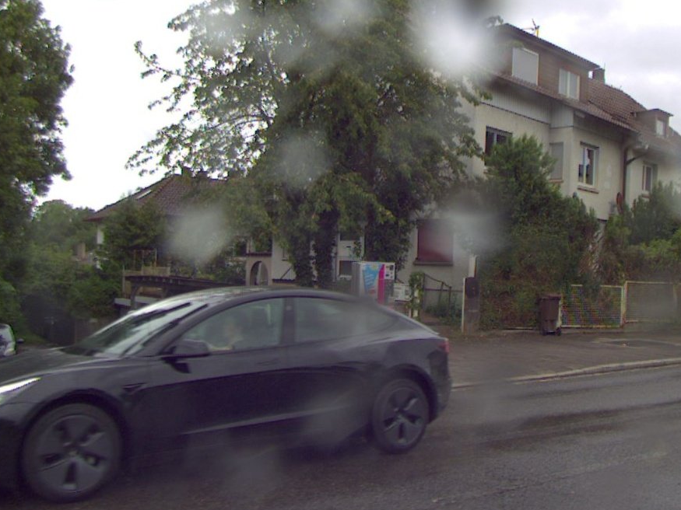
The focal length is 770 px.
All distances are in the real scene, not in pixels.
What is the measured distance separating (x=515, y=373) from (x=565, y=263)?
7.50 meters

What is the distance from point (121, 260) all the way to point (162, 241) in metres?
2.14

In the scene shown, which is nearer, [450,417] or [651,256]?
[450,417]

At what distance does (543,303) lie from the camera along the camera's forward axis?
18.4 meters

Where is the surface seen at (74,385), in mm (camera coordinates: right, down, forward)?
(-1871, 886, 5371)

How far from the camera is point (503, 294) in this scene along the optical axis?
60.8 ft

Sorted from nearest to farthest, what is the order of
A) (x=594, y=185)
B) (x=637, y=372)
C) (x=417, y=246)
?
(x=637, y=372)
(x=417, y=246)
(x=594, y=185)

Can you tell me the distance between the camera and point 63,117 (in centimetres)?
3786

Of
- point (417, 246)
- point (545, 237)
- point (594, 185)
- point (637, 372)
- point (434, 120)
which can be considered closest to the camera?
point (637, 372)

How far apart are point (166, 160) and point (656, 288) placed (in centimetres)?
1325

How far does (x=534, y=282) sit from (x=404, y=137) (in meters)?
4.62

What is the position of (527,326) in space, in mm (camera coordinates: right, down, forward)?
(4555, 1662, 18576)

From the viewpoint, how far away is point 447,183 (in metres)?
19.8

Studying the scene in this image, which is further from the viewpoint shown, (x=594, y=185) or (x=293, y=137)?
(x=594, y=185)

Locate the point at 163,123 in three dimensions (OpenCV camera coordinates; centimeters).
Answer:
(-446, -318, 1939)

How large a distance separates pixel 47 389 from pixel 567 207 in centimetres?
1612

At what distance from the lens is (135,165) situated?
63.7ft

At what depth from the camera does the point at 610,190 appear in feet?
96.1

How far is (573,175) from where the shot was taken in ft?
89.6

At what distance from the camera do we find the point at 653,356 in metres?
14.3

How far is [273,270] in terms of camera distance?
30532 millimetres

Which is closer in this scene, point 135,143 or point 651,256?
point 135,143

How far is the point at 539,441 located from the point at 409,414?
12410mm
